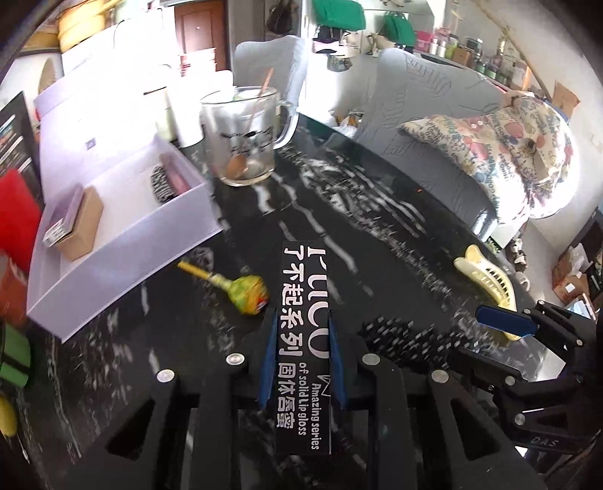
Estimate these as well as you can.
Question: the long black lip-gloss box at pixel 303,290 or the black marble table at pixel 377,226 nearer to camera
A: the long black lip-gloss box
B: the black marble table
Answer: A

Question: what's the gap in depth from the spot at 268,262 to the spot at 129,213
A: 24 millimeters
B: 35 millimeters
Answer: B

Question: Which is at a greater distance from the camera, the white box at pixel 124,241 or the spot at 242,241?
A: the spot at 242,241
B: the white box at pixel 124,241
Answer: A

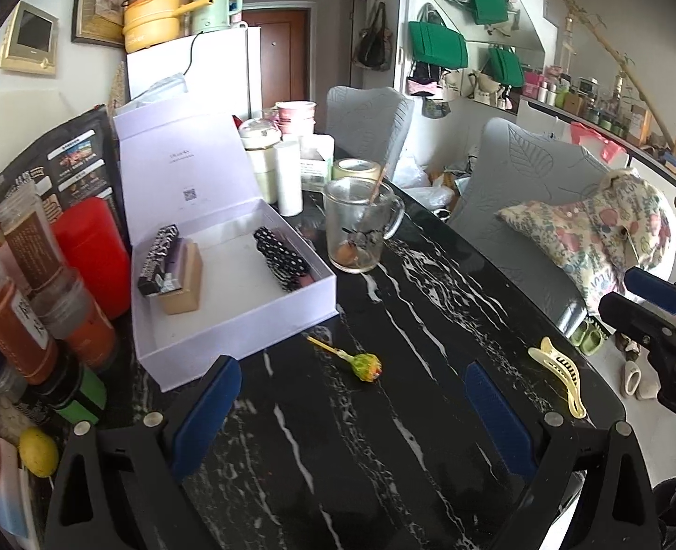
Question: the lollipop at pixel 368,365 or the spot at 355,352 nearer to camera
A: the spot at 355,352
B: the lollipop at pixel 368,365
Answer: B

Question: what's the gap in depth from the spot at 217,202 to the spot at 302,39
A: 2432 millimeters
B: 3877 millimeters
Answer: A

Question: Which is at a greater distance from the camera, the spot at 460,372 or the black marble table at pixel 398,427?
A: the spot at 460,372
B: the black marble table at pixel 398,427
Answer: A

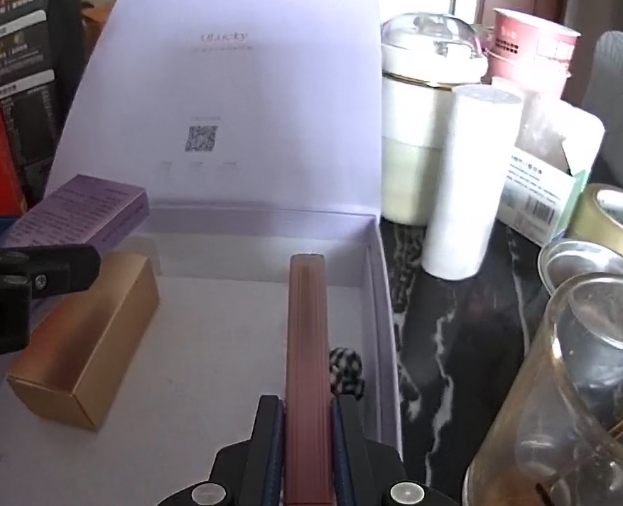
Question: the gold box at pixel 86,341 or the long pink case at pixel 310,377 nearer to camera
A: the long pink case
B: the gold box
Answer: A

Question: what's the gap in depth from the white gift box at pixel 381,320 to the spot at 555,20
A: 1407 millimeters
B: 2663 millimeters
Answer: B

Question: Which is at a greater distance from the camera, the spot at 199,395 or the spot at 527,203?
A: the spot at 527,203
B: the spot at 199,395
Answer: A

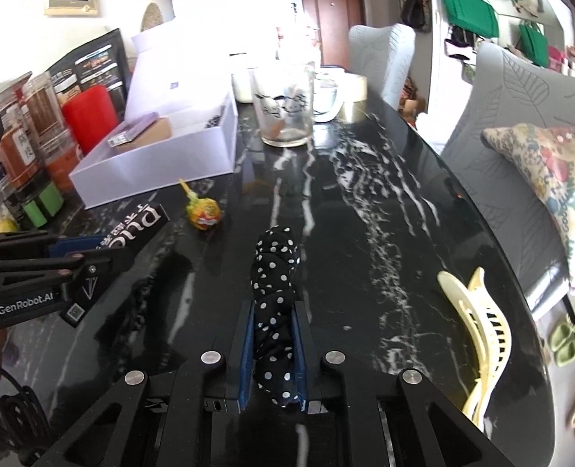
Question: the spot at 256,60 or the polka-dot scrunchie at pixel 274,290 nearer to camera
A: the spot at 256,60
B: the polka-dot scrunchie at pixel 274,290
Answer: B

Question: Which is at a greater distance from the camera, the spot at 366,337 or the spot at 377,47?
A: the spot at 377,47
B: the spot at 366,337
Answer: A

